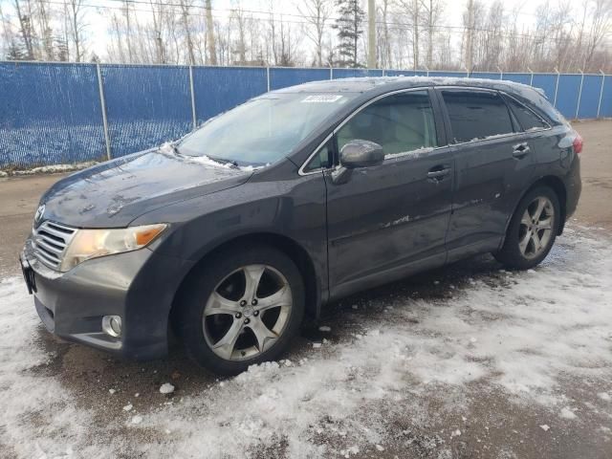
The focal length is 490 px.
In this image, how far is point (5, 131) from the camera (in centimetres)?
1030

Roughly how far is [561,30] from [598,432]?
54631 mm

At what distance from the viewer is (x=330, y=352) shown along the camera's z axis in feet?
10.3

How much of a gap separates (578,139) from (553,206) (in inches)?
29.0

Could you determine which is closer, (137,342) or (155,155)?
(137,342)

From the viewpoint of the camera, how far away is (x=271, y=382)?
2811mm

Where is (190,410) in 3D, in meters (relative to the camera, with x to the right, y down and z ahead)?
(-0.61, 0.96, 2.58)

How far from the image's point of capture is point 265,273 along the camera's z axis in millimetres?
2879

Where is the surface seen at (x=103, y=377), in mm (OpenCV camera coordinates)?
(-1203, 879, 2895)

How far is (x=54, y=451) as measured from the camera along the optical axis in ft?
7.47

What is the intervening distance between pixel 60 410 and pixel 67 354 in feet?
2.03

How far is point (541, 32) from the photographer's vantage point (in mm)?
47469

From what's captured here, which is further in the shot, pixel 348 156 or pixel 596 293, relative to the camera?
pixel 596 293

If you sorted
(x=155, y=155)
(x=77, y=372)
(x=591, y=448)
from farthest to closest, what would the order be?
(x=155, y=155) > (x=77, y=372) > (x=591, y=448)

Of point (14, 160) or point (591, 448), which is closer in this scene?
point (591, 448)

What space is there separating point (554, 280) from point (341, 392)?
102 inches

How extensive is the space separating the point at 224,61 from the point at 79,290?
41346mm

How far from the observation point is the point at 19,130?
1041 cm

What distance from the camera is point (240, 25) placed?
38906 mm

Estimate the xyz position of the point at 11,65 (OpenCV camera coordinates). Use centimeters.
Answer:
(-607, -339, 1005)

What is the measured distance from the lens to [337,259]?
312 cm

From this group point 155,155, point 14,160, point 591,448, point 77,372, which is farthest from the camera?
point 14,160

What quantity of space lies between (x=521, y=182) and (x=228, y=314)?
9.27 feet
